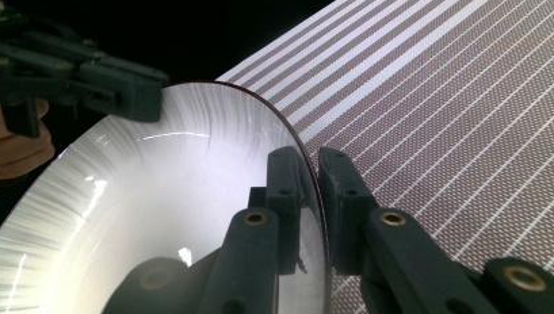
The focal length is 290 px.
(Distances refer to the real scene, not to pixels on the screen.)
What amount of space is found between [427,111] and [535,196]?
7.9cm

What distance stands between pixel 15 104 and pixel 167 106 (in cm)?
6.8

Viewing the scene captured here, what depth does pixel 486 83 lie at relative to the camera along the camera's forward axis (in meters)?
0.197

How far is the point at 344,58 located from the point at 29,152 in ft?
0.817

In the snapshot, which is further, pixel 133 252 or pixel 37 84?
pixel 133 252

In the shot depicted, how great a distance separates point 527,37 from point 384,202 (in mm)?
174

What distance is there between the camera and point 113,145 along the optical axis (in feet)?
0.596

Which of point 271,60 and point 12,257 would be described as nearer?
point 12,257

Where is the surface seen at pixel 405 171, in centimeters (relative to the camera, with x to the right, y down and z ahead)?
(7.7, 0.8, 17.4)

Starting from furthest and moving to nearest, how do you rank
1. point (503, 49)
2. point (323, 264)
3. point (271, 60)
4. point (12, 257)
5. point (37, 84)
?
point (271, 60) → point (503, 49) → point (12, 257) → point (37, 84) → point (323, 264)

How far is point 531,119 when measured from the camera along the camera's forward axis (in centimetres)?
16.9

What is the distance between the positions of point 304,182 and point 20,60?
146 millimetres

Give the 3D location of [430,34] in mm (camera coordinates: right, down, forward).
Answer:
(132, -106, 249)

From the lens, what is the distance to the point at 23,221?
0.543 feet

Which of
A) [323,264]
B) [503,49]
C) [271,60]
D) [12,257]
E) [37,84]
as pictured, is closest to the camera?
[323,264]

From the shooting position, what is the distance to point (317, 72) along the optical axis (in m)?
0.265

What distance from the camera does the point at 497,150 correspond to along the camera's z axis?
16.3cm

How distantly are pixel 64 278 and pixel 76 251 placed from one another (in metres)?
0.015

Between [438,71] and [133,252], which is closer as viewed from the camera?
[133,252]

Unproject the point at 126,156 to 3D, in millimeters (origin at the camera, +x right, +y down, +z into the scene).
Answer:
(-94, 0, 184)

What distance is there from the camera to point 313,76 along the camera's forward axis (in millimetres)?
263

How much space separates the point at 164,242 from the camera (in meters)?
0.178

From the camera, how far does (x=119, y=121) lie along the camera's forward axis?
0.587 ft
